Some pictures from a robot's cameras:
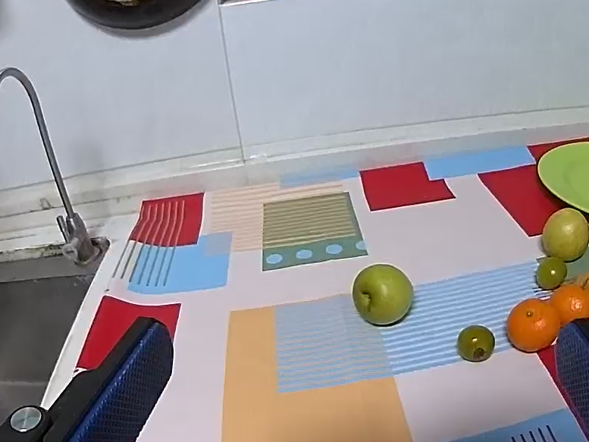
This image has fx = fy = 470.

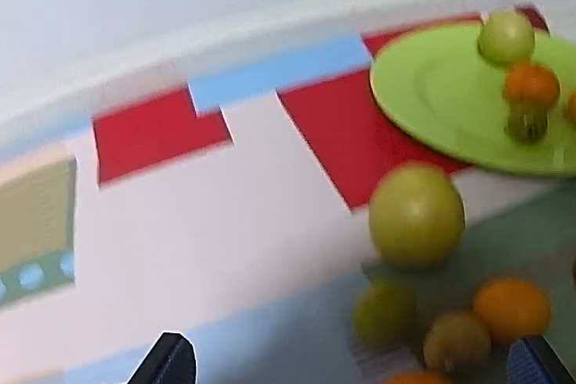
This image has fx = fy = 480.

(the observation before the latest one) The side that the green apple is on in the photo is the right.
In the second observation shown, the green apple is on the right.
